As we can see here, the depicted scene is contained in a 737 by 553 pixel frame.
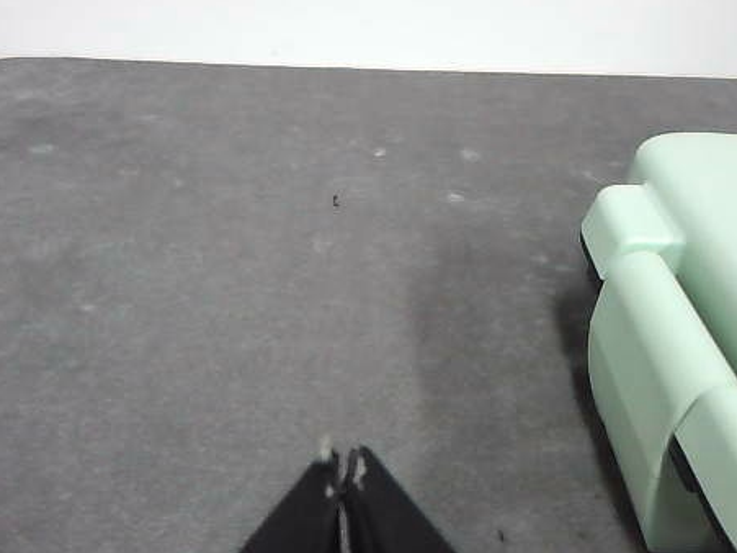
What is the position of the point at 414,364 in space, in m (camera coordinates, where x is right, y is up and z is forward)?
(0.020, -0.039, 0.328)

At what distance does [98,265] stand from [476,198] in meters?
0.229

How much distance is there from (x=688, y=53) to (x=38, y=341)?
61.0cm

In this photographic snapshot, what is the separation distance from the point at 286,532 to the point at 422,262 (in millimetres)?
316

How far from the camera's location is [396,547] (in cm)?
8.7

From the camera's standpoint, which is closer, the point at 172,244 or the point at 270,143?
the point at 172,244

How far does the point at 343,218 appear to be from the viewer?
44.1 centimetres

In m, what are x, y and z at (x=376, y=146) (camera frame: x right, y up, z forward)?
(0.006, 0.093, 0.536)

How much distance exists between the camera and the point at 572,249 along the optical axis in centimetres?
42.0

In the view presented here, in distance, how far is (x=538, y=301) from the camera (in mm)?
374

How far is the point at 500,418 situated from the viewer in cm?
30.1

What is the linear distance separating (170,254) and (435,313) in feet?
0.483

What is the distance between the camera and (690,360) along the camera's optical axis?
0.722ft

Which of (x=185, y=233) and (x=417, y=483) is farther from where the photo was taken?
(x=185, y=233)

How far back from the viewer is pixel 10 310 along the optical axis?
0.350 meters

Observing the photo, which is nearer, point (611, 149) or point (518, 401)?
point (518, 401)

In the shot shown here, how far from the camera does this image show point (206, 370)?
12.55 inches
